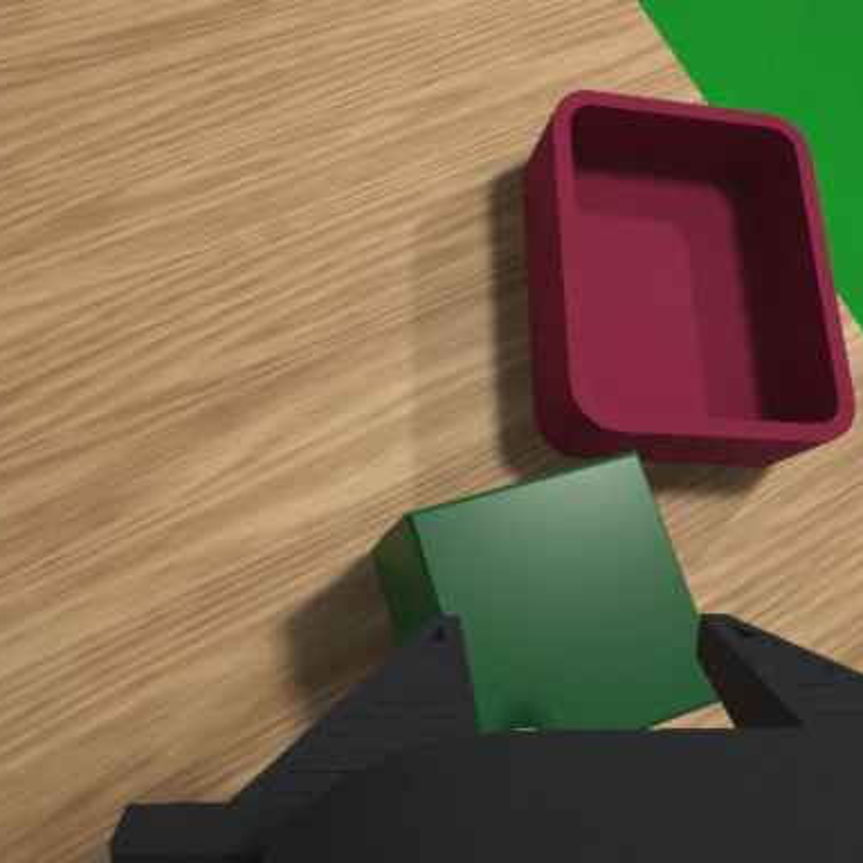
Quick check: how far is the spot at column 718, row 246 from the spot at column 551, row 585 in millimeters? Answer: roughly 147 millimeters
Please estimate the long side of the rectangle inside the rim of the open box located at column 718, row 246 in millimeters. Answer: roughly 95 millimeters
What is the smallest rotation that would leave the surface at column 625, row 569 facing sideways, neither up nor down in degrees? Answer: roughly 90 deg
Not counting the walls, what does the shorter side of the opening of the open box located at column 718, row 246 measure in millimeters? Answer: roughly 73 millimeters
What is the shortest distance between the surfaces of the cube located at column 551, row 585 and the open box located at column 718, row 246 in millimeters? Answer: roughly 14 millimeters
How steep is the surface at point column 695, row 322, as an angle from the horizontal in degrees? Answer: roughly 0 deg
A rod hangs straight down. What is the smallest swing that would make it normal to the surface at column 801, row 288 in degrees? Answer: roughly 90 deg
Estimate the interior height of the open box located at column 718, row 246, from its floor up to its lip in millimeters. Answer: roughly 23 millimeters
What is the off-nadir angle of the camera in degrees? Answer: roughly 21 deg
